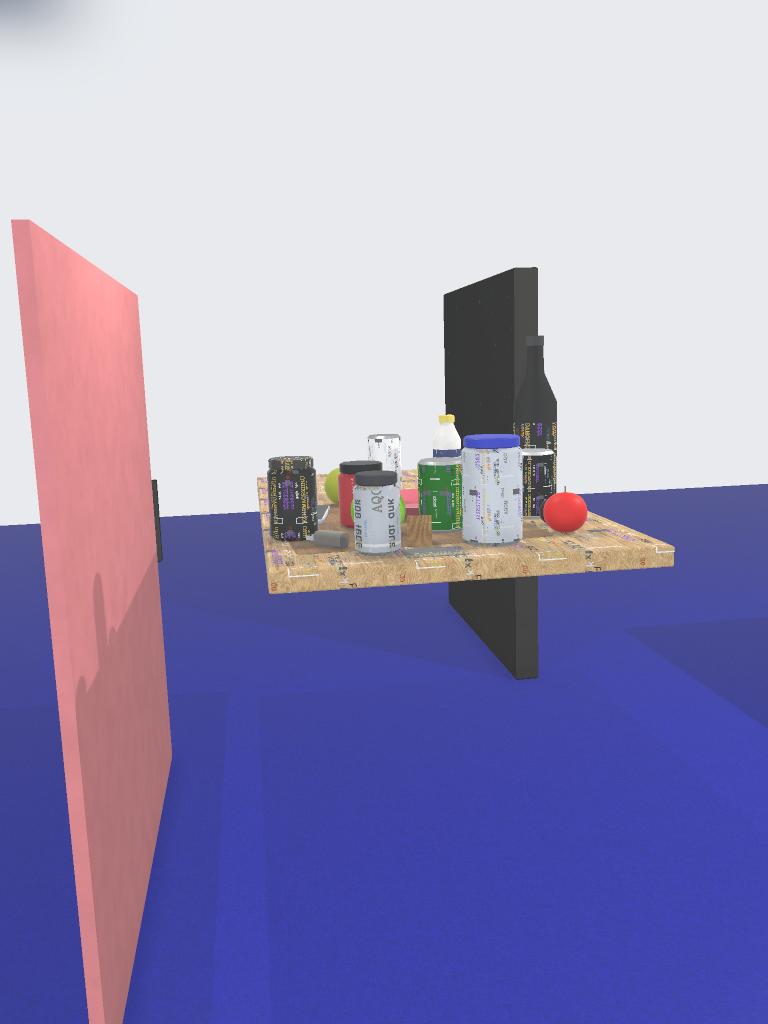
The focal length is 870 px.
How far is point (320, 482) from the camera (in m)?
1.97
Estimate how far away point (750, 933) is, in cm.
145.5
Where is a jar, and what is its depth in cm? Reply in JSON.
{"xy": [377, 513], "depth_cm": 117.1}
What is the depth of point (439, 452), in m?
1.66
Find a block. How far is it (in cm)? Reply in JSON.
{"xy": [419, 530], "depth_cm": 124.2}
